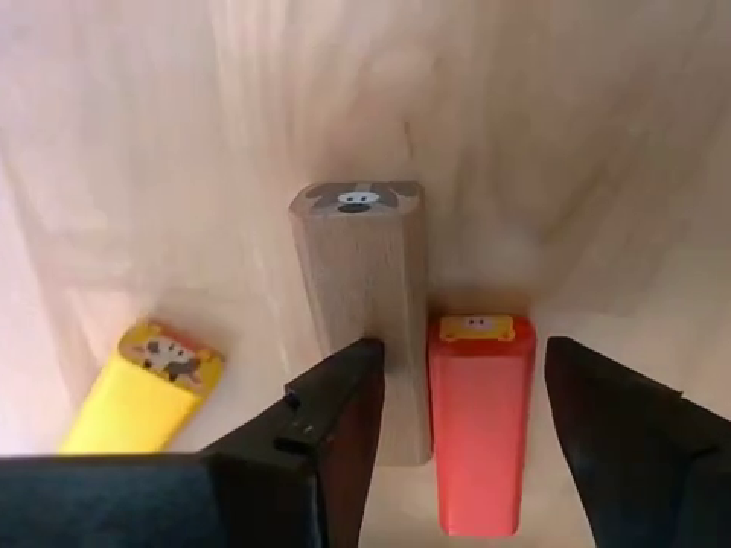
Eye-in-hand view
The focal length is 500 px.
Question: Down or up in the picture: which way must the tan block at (360,297) go to end up at the red block at (480,419)?
Answer: down

Question: Could you check whether the tan block at (360,297) is right or left of the gripper in this image?
Answer: left

Question: Compared with the tan block at (360,297), is the yellow block at (137,398) on the right or the left in the picture?
Answer: left

Question: To decrease the distance from the yellow block at (137,398), which vertical direction in the image should the gripper take?
Answer: down

Question: Taking the red block at (480,419) as reference, does the tan block at (360,297) lie to the right or left of it in the picture?
Answer: left

